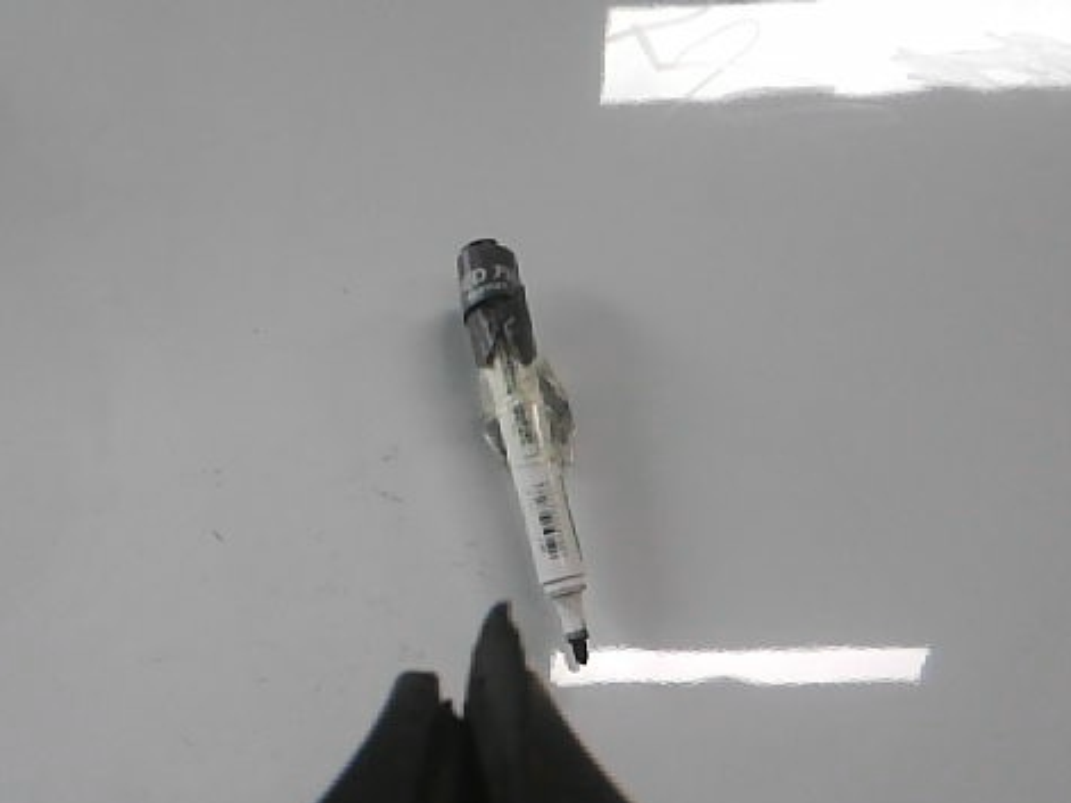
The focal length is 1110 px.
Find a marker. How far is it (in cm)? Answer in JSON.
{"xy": [521, 451], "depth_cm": 34.4}
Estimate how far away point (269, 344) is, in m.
0.376
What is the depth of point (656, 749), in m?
0.347
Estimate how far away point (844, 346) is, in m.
0.376
